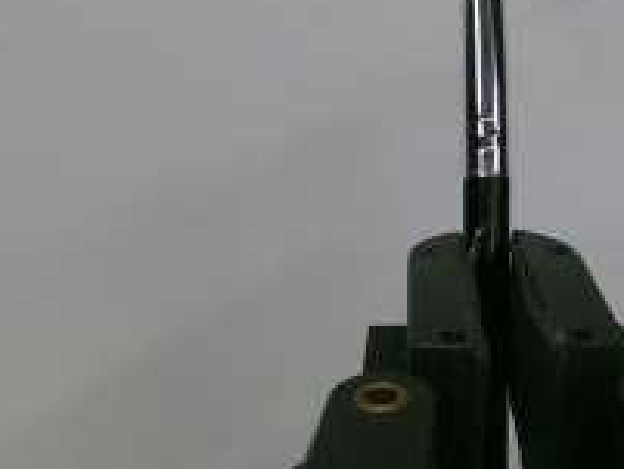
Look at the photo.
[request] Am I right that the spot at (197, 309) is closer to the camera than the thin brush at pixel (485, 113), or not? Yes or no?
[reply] No.
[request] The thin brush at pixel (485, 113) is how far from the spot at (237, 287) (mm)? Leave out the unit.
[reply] 132
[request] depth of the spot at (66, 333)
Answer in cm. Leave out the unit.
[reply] 21.1
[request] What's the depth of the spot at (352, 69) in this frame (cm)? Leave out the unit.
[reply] 25.5
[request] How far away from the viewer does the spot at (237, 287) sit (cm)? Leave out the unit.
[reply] 21.2
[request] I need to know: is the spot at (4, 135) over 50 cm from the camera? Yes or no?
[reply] No.
